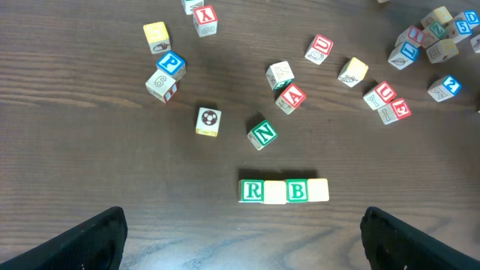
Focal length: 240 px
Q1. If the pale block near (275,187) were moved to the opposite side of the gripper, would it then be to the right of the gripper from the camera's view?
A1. no

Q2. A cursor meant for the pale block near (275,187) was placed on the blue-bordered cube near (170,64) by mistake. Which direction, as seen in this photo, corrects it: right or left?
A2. right

